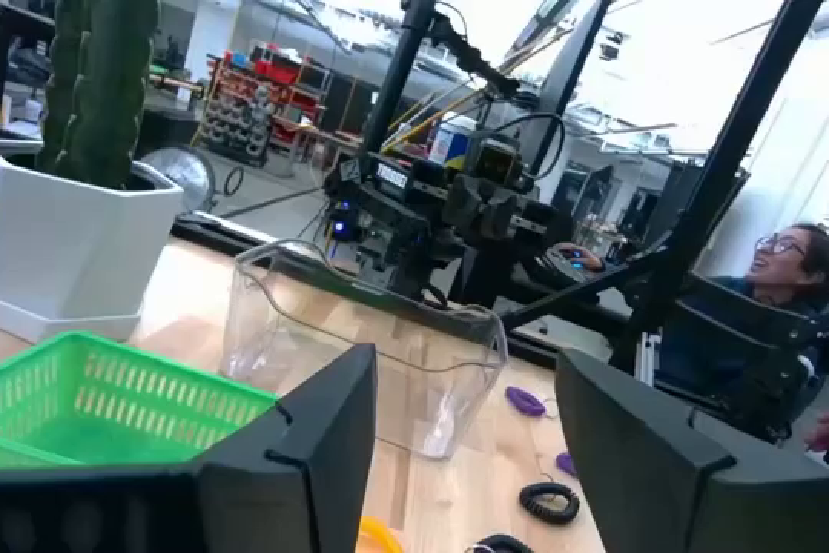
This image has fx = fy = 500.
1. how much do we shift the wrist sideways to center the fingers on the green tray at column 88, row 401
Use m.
0.241 m left
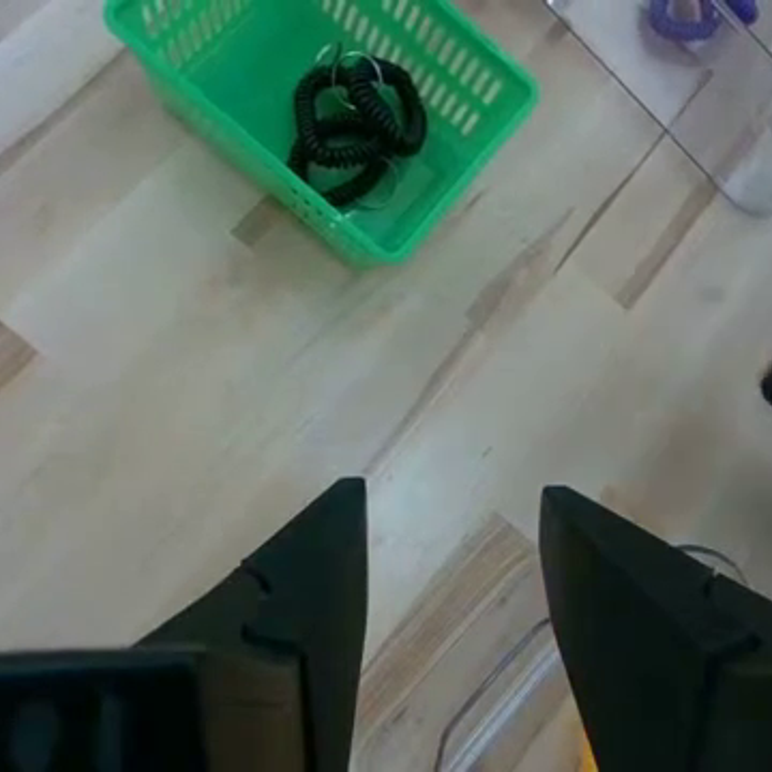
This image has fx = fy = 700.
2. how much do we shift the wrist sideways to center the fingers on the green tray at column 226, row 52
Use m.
0.099 m left
